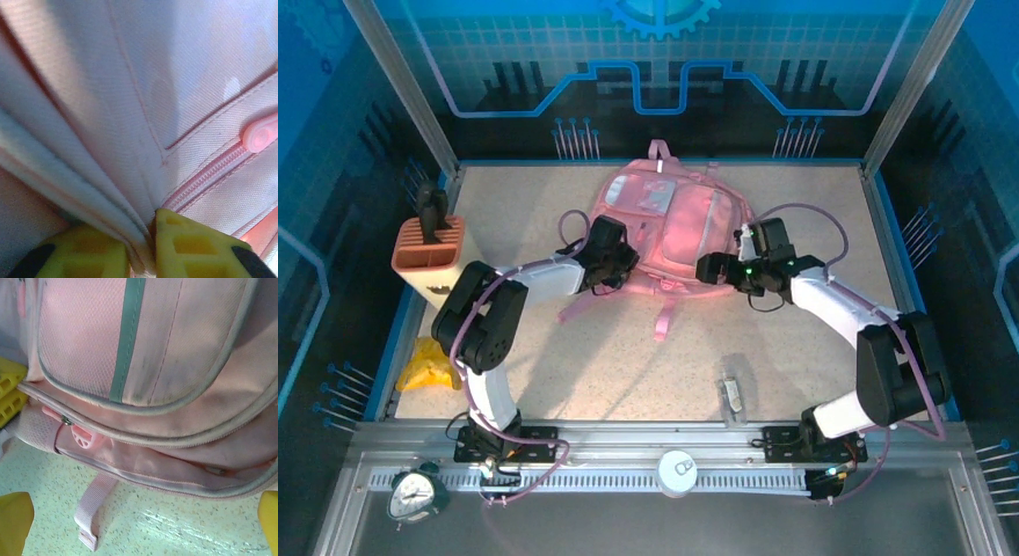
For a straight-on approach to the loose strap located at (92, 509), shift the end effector 5 cm left and 11 cm down.
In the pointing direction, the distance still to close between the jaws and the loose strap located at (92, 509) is 9 cm.
